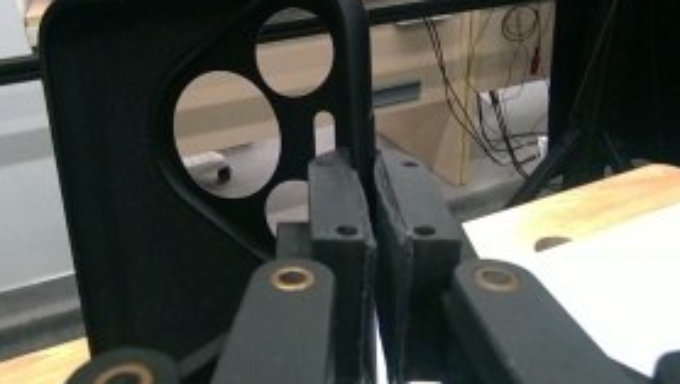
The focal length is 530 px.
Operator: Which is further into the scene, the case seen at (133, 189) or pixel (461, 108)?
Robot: pixel (461, 108)
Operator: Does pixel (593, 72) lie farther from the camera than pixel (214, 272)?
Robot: yes
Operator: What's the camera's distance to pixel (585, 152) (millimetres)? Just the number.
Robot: 1542
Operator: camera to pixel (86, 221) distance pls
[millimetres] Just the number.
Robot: 160
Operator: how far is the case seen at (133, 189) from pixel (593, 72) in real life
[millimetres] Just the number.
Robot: 1511
